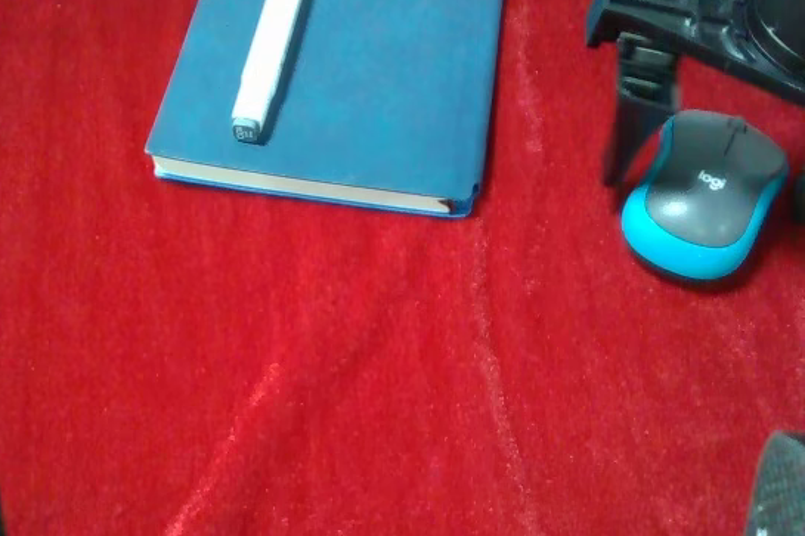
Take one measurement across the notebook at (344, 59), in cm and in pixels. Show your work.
Physical size ≈ 15.7 cm
Edge pixels: (183, 41), (493, 77)
Size in pixels = √((493 − 183)² + (77 − 41)²) = 312 px
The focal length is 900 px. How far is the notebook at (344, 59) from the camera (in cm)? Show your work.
Distance = focal length × physical size / size in pixels = 900 × 15.7 / 312 = 45.3 cm
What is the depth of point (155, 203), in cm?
42.9
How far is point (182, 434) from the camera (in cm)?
36.8
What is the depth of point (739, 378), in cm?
37.8
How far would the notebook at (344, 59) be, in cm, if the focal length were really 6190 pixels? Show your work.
Distance = focal length × physical size / size in pixels = 6190 × 15.7 / 312 = 311.5 cm
